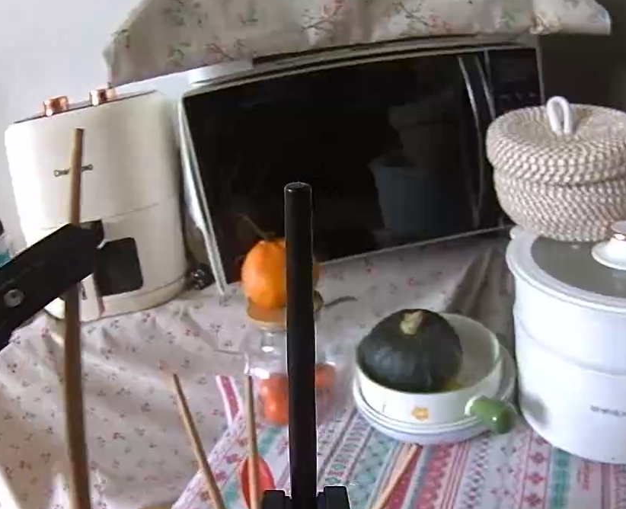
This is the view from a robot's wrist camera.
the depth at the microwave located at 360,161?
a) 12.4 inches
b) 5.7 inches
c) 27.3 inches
c) 27.3 inches
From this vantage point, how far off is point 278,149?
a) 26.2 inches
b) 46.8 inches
a) 26.2 inches
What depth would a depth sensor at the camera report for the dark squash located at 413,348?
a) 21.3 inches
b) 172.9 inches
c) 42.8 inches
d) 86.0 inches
a) 21.3 inches
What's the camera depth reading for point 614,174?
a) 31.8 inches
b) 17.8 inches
b) 17.8 inches
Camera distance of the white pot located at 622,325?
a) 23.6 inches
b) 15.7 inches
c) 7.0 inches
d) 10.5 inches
b) 15.7 inches
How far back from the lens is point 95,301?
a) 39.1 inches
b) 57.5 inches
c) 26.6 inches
c) 26.6 inches
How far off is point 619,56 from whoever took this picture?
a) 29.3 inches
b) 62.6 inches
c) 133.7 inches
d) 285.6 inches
a) 29.3 inches
